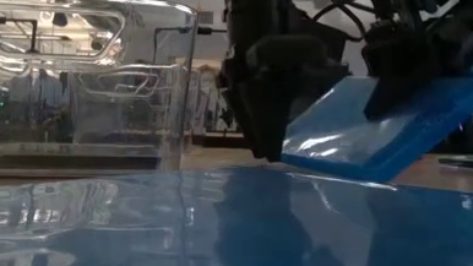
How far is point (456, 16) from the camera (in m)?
0.39
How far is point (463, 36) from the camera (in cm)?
37.1
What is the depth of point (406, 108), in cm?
35.5
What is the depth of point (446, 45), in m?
0.36
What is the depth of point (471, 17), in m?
0.38
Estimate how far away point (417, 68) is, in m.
0.35
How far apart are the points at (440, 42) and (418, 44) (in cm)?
2.3
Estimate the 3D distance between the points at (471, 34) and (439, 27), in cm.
2.8
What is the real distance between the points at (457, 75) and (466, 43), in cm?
3.0
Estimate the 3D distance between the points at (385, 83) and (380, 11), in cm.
7.3
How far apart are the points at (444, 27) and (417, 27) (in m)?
0.03
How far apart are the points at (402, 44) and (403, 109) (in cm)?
6.0
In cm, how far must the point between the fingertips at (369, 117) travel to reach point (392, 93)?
2.8
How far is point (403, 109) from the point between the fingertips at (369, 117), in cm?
3.1
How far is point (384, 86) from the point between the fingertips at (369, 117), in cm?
3.1
